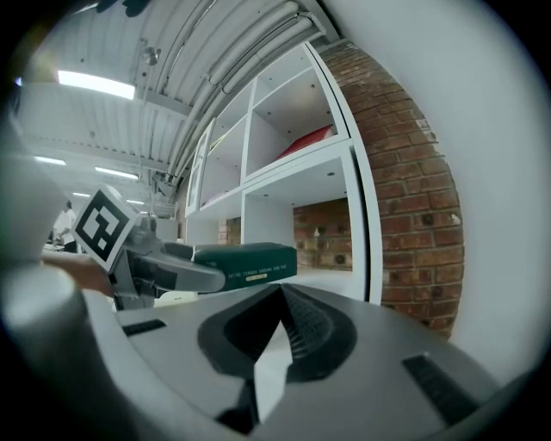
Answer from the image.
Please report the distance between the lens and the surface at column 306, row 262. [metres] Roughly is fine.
0.54 metres
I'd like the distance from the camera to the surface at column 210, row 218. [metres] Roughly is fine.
0.82 metres
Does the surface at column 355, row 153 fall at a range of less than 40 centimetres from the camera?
yes
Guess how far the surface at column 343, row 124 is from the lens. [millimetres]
185 millimetres
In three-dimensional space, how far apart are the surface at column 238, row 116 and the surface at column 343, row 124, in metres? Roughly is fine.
0.82 metres
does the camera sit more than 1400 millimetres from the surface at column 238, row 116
no
